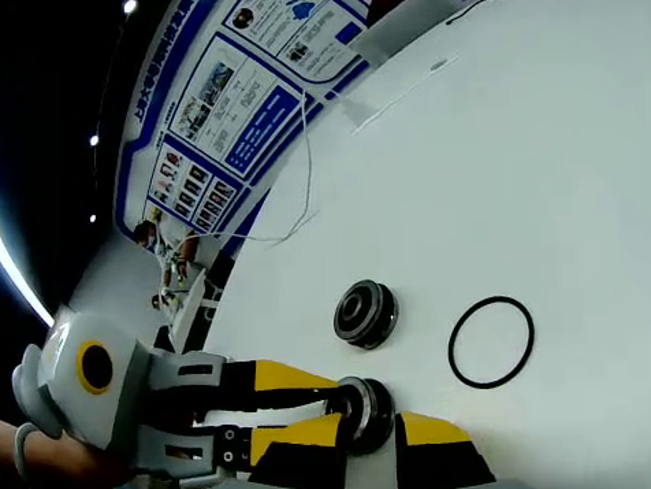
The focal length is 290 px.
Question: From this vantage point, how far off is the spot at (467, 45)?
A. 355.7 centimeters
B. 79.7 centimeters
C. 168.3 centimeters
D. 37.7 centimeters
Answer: D

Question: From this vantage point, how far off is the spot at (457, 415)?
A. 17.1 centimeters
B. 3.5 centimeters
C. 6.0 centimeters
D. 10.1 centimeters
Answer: D

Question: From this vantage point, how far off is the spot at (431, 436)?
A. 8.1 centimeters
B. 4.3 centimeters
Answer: A

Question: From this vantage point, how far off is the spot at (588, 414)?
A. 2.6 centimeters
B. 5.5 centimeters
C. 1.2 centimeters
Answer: B

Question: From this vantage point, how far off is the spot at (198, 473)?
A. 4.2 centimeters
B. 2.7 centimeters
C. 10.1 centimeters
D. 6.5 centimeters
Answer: C

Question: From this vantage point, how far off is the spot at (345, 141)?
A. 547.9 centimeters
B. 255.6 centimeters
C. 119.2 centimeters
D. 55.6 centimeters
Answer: D

